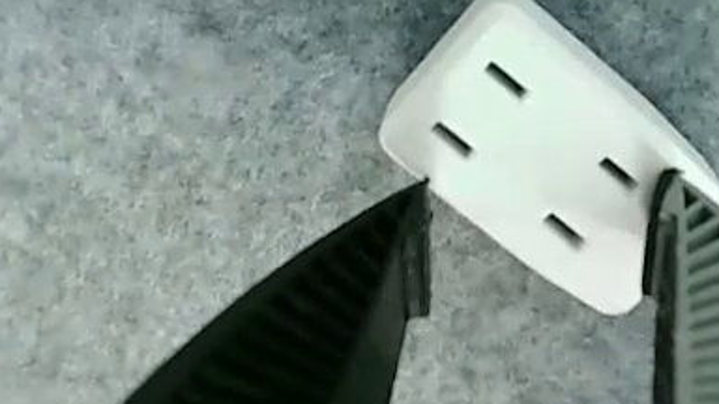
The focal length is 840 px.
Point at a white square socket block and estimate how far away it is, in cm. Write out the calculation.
Position in the image: (523, 129)
Opposite edges: (487, 233), (622, 78)
Span in the image = √((622 - 487)² + (233 - 78)²) = 206 px
True span ≈ 3.0 cm
Distance from the camera = focal length · true span / span in the image = 840 · 3.0 / 206 = 12.2 cm
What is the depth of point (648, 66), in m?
0.117
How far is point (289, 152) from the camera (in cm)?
12.5
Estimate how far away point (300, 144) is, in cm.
12.4
